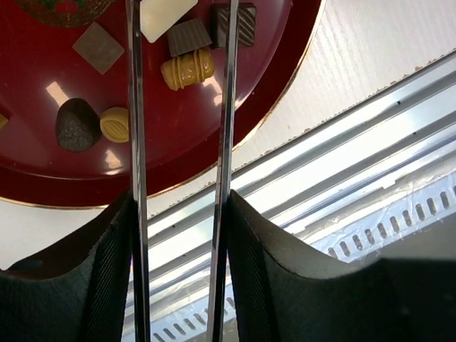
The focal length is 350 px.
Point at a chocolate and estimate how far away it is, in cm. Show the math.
Location: (188, 70)
Opposite edges: (163, 78), (213, 61)
Size in the image = sqrt((213 - 163)^2 + (78 - 61)^2) = 53 px
True size ≈ 3.2 cm
Depth = focal length * true size / size in the image = 350 * 3.2 / 53 = 21.1 cm
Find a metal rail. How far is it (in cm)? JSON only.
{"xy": [365, 148], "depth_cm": 26.3}
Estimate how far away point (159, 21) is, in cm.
20.0
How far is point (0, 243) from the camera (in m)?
0.281
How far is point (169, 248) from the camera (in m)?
0.290
